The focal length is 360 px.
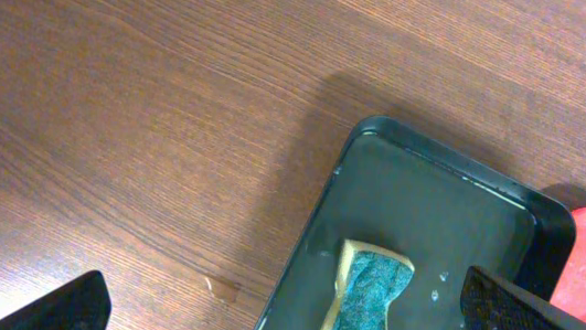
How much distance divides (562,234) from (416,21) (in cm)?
21.2

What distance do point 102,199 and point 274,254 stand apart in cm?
15.5

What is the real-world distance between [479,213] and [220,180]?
0.733ft

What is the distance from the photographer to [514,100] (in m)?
0.320

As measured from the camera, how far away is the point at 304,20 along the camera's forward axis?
0.322 m

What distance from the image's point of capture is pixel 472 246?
12.00 inches

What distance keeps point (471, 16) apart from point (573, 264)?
0.234 metres

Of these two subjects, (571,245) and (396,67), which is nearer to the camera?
(571,245)

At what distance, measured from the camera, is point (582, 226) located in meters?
0.307

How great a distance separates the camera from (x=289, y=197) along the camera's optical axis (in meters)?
0.308

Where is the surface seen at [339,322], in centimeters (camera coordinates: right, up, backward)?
(3.5, -12.0, -27.3)

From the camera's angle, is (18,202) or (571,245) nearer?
(571,245)

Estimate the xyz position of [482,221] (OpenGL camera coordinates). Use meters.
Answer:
(0.162, -0.048, -0.306)

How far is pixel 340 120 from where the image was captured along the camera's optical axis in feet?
1.033

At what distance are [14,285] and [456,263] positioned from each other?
37.4 centimetres

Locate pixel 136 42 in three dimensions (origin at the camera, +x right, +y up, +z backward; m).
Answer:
(-0.141, 0.110, -0.317)

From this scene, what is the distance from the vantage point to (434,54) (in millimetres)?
322

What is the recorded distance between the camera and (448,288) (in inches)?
11.90

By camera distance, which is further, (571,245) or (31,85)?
(31,85)

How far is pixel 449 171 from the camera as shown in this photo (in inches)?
12.11

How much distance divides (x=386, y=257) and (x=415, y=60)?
0.175 m
